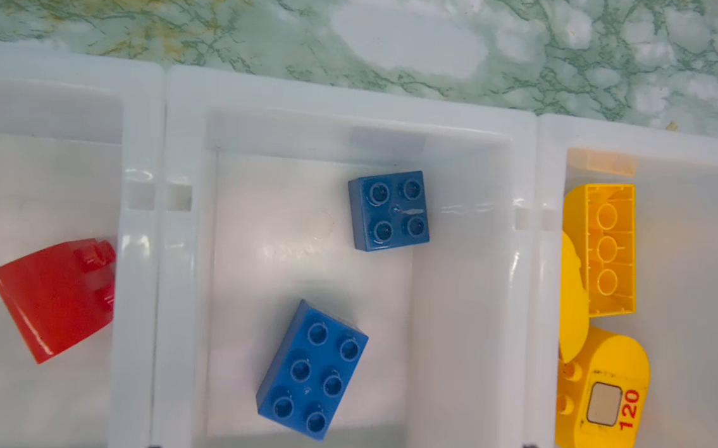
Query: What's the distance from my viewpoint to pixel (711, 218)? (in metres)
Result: around 0.199 m
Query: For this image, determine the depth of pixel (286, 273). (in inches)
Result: around 7.9 in
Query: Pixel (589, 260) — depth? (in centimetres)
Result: around 22.8 cm
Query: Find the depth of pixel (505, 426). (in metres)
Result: around 0.146 m
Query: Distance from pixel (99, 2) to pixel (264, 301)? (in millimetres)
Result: around 143 mm
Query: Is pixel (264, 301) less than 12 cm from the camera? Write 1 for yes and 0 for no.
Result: 0
